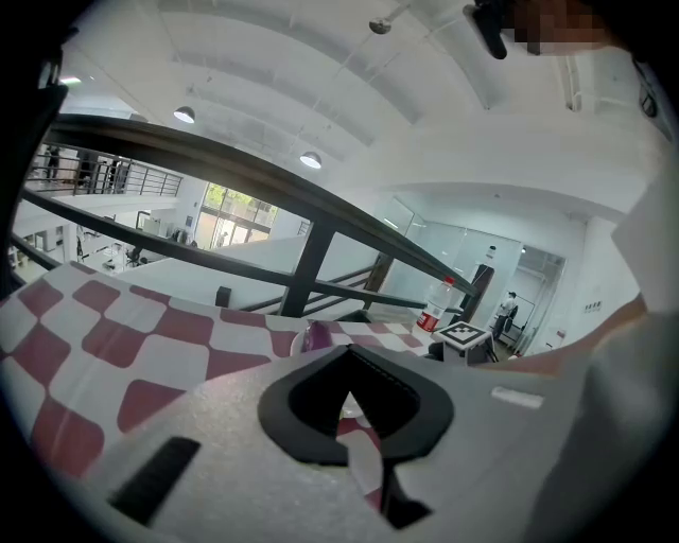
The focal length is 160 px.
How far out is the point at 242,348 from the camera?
0.678ft

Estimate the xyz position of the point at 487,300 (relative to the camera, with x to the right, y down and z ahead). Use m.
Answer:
(2.947, 0.621, 2.630)

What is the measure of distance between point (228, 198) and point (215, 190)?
594 mm

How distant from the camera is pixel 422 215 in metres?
4.27

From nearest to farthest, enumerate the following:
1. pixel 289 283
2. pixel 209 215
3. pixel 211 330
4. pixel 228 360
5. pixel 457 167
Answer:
pixel 228 360 → pixel 211 330 → pixel 289 283 → pixel 457 167 → pixel 209 215

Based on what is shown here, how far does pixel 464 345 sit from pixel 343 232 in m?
0.36

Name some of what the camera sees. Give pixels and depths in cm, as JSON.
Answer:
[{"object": "eggplant", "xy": [315, 337], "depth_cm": 25.2}]

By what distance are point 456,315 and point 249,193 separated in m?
1.71

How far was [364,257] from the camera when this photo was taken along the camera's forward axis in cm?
251.4

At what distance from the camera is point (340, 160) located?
178.74 inches

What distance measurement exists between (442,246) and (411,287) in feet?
4.52

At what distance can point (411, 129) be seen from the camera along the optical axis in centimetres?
253.8

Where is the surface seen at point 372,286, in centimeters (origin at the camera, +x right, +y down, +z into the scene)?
(49.9, 28.3, 273.8)

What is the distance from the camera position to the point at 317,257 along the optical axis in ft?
1.37

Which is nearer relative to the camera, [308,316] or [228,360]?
[228,360]

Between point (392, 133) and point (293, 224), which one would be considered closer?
point (392, 133)

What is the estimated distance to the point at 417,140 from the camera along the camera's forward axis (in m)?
2.36

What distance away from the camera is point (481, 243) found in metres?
2.97
